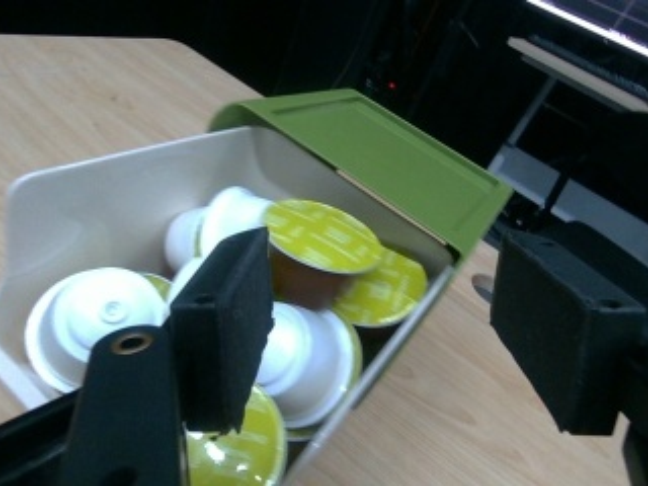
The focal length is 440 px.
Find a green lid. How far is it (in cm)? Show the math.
Location: (422, 177)
Endpoints: (264, 99), (494, 220)
Apparent span = sqrt((494 - 264)**2 + (220 - 99)**2) = 260 px
Physical span ~ 13.9 cm
Depth = focal length * physical span / apparent span = 440 * 13.9 / 260 = 23.5 cm
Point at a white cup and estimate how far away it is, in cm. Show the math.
Location: (106, 298)
Endpoints: (31, 362), (143, 278)
Apparent span = sqrt((143 - 31)**2 + (362 - 278)**2) = 140 px
Physical span ~ 5.2 cm
Depth = focal length * physical span / apparent span = 440 * 5.2 / 140 = 16.3 cm
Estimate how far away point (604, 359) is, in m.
0.071
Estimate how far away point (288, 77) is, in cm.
166.8
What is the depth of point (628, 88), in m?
1.404
